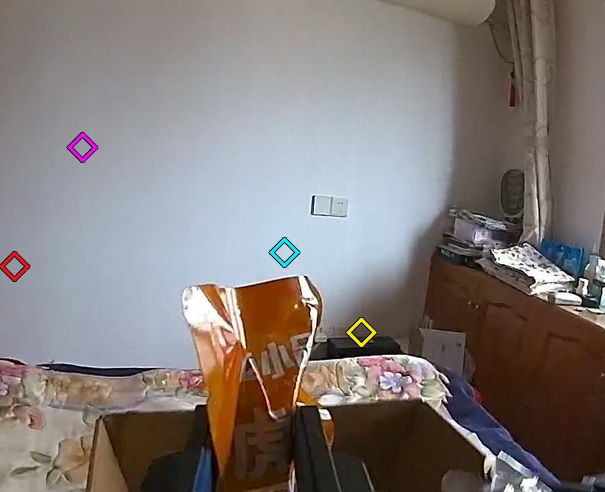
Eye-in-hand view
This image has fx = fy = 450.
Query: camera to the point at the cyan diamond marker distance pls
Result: approximately 1.95 metres
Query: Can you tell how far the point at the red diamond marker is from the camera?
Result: approximately 1.58 metres
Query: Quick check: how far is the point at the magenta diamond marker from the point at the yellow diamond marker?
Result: approximately 1.52 metres
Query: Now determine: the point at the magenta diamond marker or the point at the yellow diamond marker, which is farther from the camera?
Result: the point at the yellow diamond marker
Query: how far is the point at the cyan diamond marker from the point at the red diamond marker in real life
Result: approximately 1.16 metres
